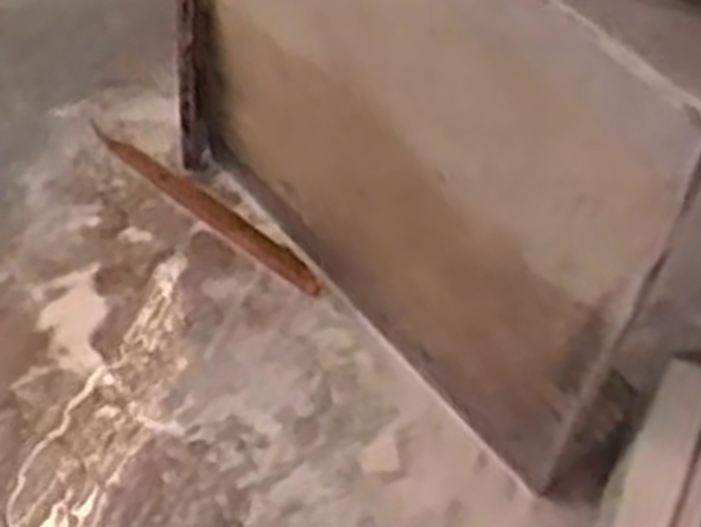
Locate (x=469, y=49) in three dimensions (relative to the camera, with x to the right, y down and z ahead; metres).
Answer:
(0.086, -0.160, 1.012)

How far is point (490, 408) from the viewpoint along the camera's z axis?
4.487 feet

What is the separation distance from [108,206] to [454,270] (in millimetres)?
471

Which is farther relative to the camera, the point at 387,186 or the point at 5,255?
the point at 5,255

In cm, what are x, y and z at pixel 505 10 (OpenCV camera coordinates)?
(10.6, -17.9, 96.0)

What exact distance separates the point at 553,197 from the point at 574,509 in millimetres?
443

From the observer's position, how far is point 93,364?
1.414m

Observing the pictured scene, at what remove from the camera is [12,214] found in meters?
1.528

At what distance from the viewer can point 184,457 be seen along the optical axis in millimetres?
1375

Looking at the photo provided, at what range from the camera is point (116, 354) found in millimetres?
1424

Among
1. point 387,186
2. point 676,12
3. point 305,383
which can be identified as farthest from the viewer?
point 676,12

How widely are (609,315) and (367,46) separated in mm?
295

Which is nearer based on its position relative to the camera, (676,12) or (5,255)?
(5,255)

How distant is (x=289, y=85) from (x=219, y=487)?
1.371 feet

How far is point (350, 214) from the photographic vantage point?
136.7cm

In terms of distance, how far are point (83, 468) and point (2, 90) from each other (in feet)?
1.731

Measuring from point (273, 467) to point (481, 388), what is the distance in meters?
0.227

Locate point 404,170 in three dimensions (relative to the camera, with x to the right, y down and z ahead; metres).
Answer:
(0.046, -0.085, 1.228)

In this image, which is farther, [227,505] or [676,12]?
[676,12]

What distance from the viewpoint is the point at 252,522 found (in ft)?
4.389

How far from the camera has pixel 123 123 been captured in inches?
62.67

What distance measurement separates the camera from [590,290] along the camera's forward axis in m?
1.078

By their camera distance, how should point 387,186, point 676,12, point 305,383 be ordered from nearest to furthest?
point 387,186
point 305,383
point 676,12
